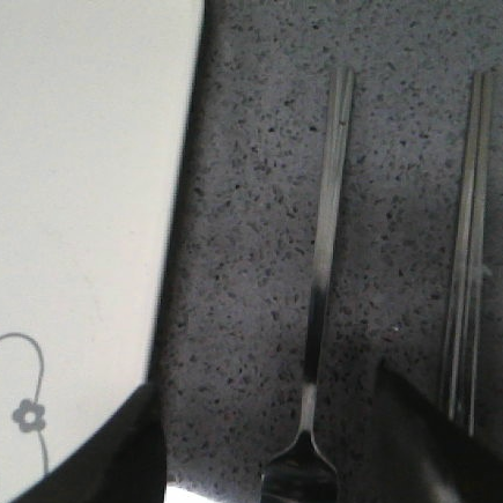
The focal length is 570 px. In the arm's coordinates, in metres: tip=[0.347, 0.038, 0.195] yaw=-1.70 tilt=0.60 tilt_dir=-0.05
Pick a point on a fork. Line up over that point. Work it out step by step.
Fork: pixel (298, 479)
Going straight down, the gripper lands at: (284, 412)
Gap right in the picture ≈ 0.005 m
Gap up in the picture ≈ -0.020 m
Picture right, in the arm's axes = (cos(yaw), sin(yaw)) = (cos(-1.70), sin(-1.70)) = (-0.129, -0.992)
Picture up, in the arm's axes = (-sin(yaw), cos(yaw)) = (0.992, -0.129)
Move = gap right · picture right + gap up · picture up = 0.005 · (-0.129, -0.992) + (-0.020) · (0.992, -0.129) = (-0.020, -0.002) m
Goal = tip + move = (0.347, 0.038) + (-0.020, -0.002) = (0.327, 0.036) m
Length of the move = √((-0.020)² + (-0.002)²) = 0.02010 m
Lined up before moving (within 0.02 m)? 0.02010 ≥ 0.02, so no
